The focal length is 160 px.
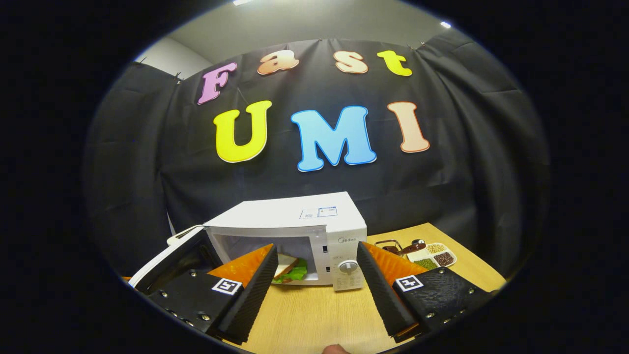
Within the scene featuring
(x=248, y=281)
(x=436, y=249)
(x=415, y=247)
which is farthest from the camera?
(x=436, y=249)

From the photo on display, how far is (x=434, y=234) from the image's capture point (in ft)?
1.567

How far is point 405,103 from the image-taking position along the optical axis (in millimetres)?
622

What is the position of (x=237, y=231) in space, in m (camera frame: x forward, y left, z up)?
(0.314, 0.184, -0.136)

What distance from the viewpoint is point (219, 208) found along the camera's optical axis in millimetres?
681

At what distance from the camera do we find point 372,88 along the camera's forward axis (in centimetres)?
63.3

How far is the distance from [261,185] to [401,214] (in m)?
0.655

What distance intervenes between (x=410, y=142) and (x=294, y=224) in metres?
0.651

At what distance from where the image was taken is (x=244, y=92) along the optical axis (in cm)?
65.2

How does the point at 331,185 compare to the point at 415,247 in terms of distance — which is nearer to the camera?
the point at 415,247

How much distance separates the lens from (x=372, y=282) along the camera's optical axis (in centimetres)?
8.7

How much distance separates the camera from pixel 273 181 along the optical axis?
665 millimetres

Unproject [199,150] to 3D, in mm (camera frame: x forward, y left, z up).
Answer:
(663, 629, 183)

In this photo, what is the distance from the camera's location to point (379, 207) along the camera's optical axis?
642mm

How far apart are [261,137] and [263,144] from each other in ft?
0.128

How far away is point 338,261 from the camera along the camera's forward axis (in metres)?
0.288

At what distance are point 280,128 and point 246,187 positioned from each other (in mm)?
339

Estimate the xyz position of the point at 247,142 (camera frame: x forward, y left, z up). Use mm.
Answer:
(659, 317, 198)

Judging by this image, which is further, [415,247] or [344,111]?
[344,111]

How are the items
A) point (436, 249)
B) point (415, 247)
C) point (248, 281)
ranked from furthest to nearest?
point (436, 249) → point (415, 247) → point (248, 281)

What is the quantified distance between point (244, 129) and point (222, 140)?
0.446 ft

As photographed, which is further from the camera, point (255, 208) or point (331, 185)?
point (331, 185)

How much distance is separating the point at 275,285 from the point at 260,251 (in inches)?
14.52
